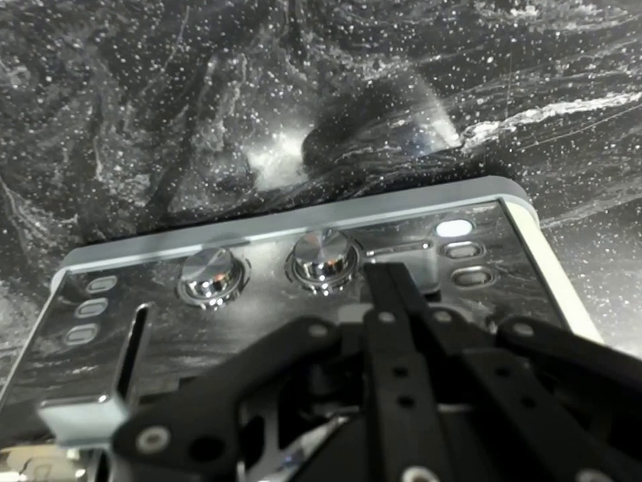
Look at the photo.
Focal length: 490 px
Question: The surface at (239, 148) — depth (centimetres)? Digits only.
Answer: 26

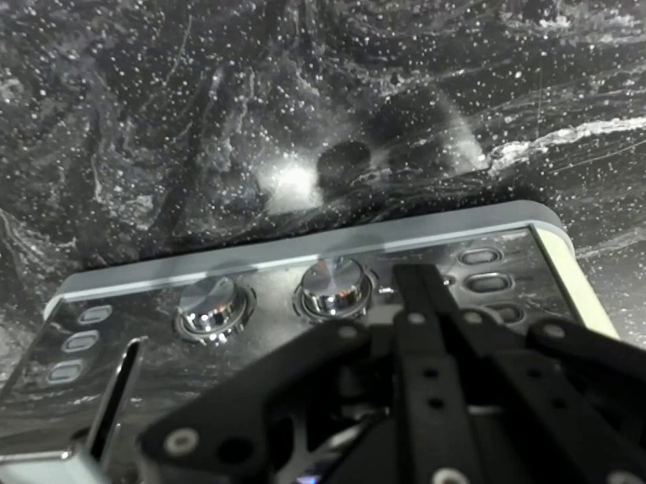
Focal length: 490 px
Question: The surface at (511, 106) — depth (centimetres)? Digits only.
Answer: 22

